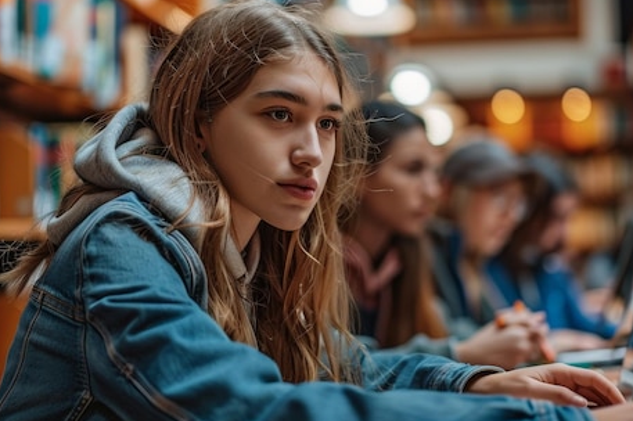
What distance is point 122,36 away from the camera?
312 centimetres

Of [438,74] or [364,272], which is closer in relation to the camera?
[364,272]

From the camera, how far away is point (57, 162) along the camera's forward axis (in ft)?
8.98

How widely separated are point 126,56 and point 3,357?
3.64ft

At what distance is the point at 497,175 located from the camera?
3.74 meters

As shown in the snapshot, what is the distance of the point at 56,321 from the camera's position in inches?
43.0

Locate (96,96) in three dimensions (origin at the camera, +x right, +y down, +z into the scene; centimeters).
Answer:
(-61, -32, 291)

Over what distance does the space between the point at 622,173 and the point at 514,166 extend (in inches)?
206

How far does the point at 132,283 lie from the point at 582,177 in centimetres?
822

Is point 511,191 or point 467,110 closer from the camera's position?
point 511,191

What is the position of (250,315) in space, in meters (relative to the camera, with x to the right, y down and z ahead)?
(-0.09, 0.14, 1.38)

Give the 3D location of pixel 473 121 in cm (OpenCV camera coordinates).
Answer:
(133, -76, 892)

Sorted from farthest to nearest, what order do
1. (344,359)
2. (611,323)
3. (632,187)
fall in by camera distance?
1. (632,187)
2. (611,323)
3. (344,359)

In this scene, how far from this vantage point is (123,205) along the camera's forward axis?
1.09m

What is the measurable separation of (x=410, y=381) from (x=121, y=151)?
0.49 meters

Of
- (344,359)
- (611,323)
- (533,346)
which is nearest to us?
(344,359)

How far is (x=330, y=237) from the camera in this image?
1.51m

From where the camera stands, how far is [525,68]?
29.5 feet

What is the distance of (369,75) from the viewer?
178cm

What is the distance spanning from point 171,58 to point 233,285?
1.04ft

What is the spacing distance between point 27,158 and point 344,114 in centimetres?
132

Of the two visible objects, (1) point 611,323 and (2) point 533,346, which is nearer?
(2) point 533,346

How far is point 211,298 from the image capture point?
3.92 ft
